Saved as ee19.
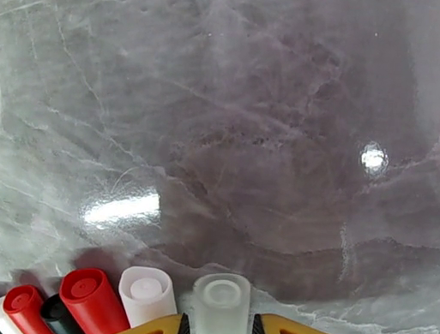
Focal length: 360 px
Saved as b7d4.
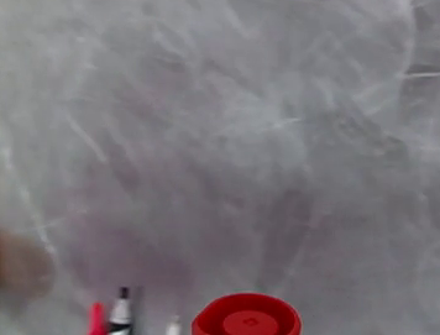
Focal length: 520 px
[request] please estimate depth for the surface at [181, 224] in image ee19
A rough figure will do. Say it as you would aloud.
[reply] nine centimetres
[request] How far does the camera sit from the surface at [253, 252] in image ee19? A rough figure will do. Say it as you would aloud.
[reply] ten centimetres
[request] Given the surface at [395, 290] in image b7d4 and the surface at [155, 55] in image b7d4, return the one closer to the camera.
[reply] the surface at [395, 290] in image b7d4
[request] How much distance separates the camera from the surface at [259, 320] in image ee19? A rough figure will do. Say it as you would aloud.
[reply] nine centimetres
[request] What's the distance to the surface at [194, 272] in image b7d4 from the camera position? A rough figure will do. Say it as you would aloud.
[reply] thirty-four centimetres
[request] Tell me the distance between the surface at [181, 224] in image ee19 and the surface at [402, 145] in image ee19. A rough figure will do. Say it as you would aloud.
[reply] six centimetres
